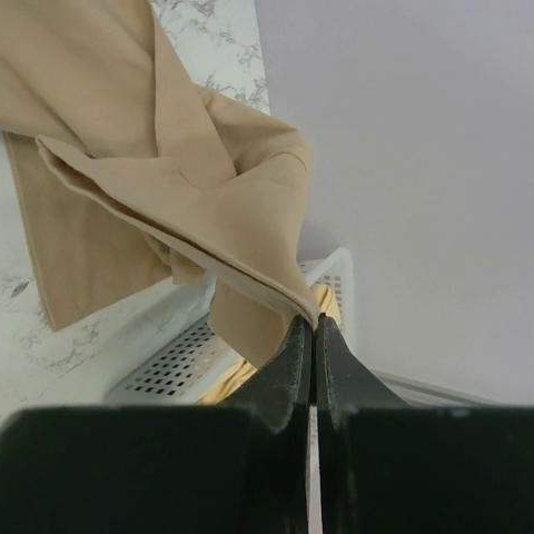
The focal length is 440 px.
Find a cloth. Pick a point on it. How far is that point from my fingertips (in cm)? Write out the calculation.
Where the fingertips would meet: at (314, 328), depth ≈ 14.9 cm
Cloth: at (108, 102), depth ≈ 29.2 cm
Forward = object depth - fingertip depth = 29.2 - 14.9 = 14.3 cm
Right of the fingertips ≈ -14.2 cm
Down from the fingertips ≈ -13.3 cm
Straight-line distance = √(forward² + right² + down²) = √(14.3² + (-14.2)² + (-13.3)²) = 24.1 cm
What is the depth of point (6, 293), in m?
0.294
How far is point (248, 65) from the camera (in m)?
0.488
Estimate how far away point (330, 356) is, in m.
0.105
